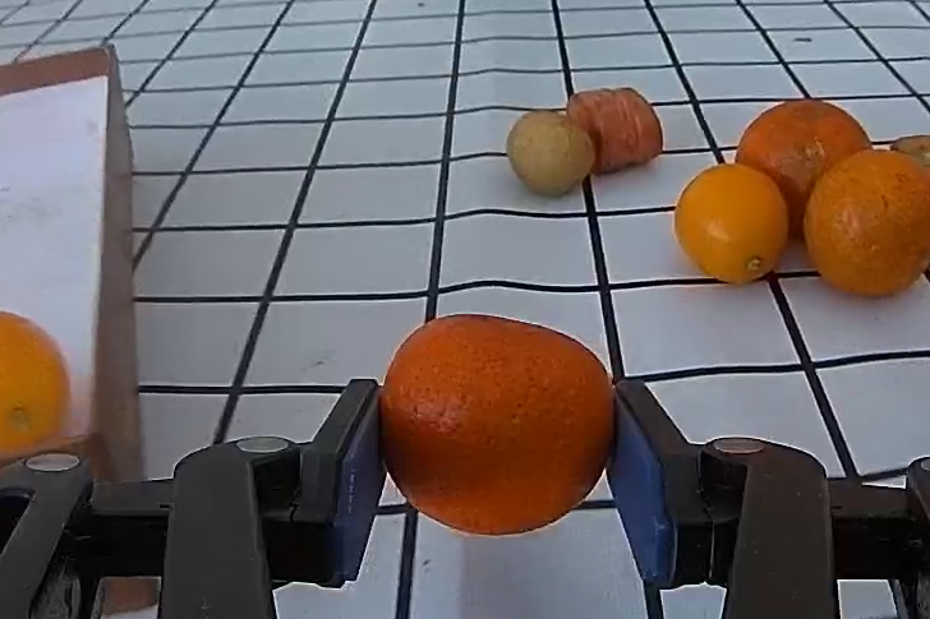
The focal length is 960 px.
Turned a quarter turn counterclockwise, would the kumquat @ (x=1, y=379) sit above the orange @ (x=496, y=421) in the picture?
[a] yes [b] no
b

Imagine looking back at the camera from the far side of the scene. Would the small tan fruit @ (x=551, y=152) be on your left or right compared to the kumquat @ (x=1, y=379)?
[a] left [b] right
a

Suppose scene points in front of the lens get negative z values. Which object's z is the maximum of the two, the yellow fruit @ (x=731, y=221) or the orange @ (x=496, y=421)?
[a] the orange [b] the yellow fruit
a

A caption banner slides in from one edge of the photo. From which edge, top or bottom, must it come to cover the yellow fruit @ (x=731, y=221) before the orange @ (x=496, y=421)?
[a] top [b] bottom
a

If this photo were flipped vertically, which side of the yellow fruit @ (x=731, y=221) would the orange @ (x=496, y=421) appear on, left or right?
[a] left [b] right
a

Is the yellow fruit @ (x=731, y=221)'s center x pixel coordinate less than the small tan fruit @ (x=551, y=152)'s?
[a] yes [b] no
b

